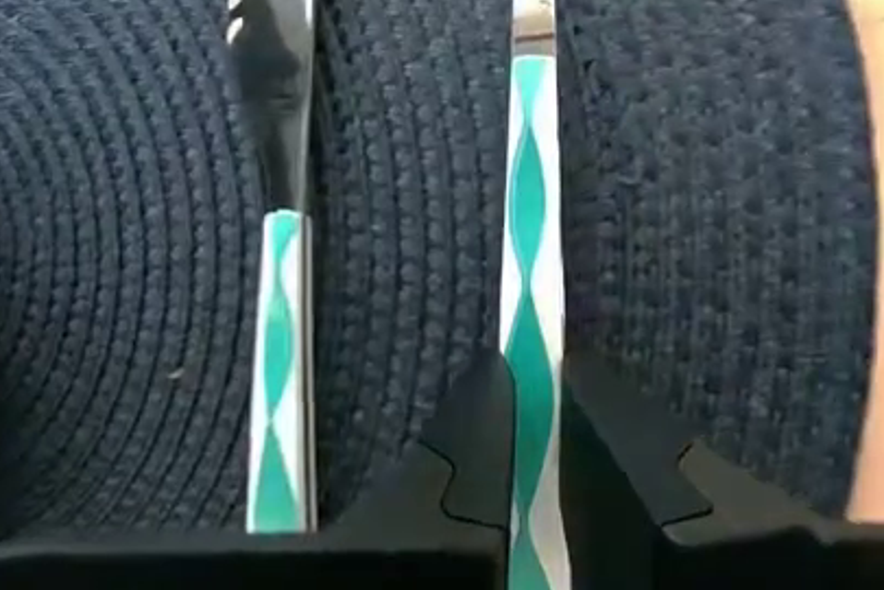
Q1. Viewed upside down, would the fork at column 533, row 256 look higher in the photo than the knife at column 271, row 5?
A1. yes

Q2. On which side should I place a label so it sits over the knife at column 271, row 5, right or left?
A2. left

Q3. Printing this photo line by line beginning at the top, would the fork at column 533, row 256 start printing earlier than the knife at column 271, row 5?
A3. no

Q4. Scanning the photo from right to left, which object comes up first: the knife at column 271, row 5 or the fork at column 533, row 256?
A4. the fork

